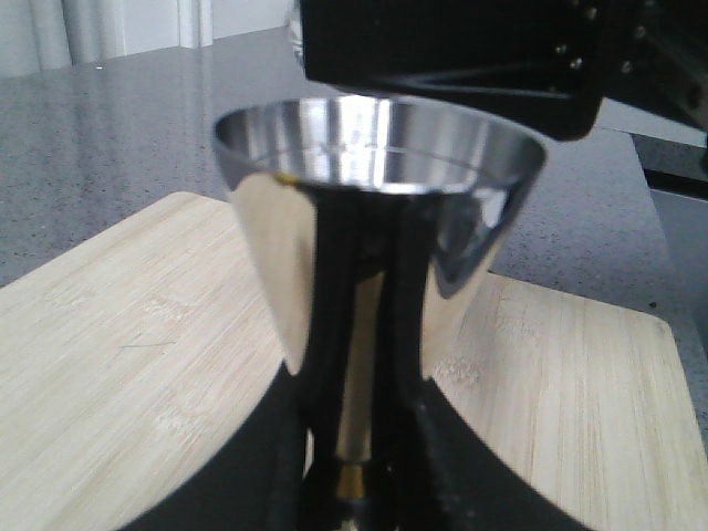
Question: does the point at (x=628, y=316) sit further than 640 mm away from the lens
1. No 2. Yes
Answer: 1

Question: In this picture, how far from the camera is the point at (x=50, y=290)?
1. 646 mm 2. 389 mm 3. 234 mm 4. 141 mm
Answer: 3

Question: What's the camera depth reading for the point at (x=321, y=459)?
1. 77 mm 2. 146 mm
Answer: 1

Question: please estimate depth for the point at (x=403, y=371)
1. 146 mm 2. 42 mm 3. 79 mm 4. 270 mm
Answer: 3

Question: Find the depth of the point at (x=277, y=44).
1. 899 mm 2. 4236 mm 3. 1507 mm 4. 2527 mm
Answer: 1

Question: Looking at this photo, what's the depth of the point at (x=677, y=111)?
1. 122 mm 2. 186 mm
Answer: 1

